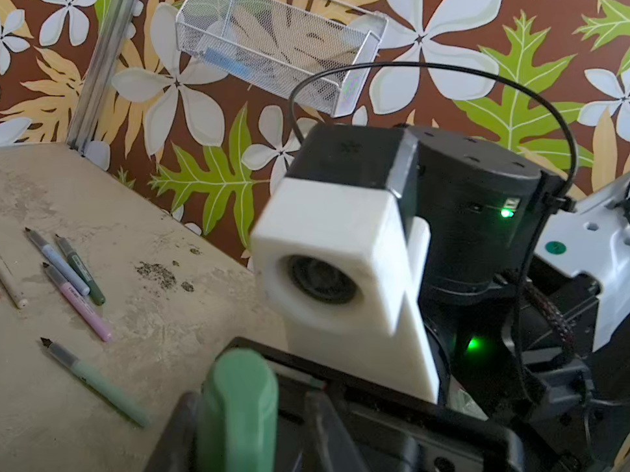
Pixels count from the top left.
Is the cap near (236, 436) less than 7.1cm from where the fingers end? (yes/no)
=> yes
